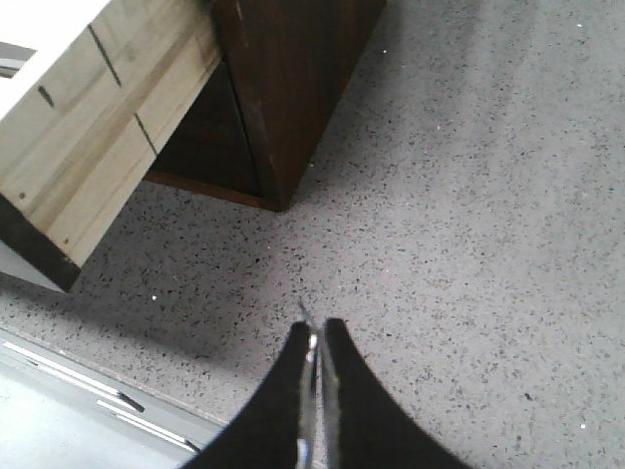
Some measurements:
What's the distance to the spot at <222, 344> from the camera position in centimetres? 27.1
What's the distance to the spot at <81, 241> from the camera position in centimetres? 17.2
What's the distance to the spot at <602, 420> from the camera position in centimetres? 23.2
